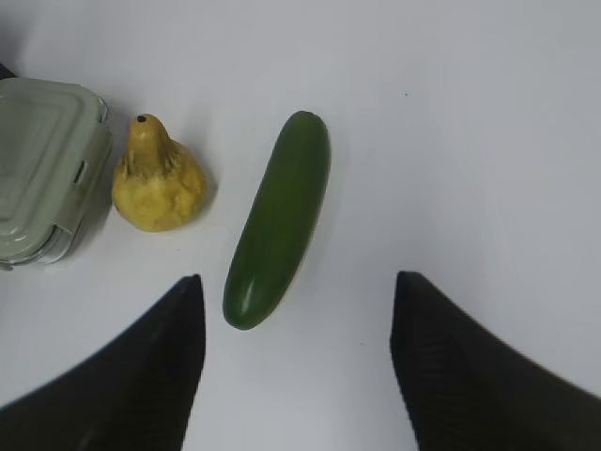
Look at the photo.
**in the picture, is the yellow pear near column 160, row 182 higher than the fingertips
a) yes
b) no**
a

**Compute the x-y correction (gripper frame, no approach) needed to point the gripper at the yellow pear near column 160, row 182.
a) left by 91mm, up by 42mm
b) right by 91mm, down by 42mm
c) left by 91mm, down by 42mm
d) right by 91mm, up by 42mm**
c

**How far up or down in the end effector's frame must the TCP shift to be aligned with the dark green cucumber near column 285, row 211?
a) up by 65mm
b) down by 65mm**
b

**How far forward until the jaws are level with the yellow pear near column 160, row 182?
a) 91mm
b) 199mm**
b

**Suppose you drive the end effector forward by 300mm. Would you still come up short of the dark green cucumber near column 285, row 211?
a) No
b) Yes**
a

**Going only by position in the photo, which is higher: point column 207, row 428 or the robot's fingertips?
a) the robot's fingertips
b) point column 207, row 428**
a

